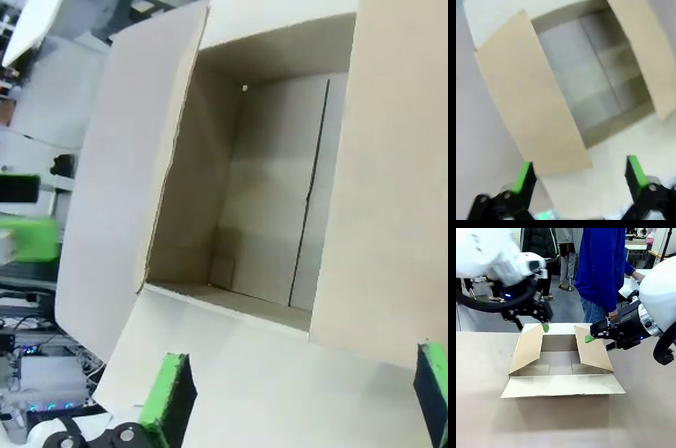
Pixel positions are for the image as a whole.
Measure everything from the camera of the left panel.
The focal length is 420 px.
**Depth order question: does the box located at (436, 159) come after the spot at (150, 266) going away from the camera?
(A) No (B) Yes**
A

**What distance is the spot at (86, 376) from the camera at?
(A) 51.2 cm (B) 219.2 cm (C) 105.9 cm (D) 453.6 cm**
B

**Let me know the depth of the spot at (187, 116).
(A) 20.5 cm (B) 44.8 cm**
B

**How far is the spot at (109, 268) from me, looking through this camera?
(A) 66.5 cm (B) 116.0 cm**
A

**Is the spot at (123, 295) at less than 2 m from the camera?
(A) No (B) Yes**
B

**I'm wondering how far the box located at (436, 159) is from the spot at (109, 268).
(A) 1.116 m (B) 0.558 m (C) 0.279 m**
B

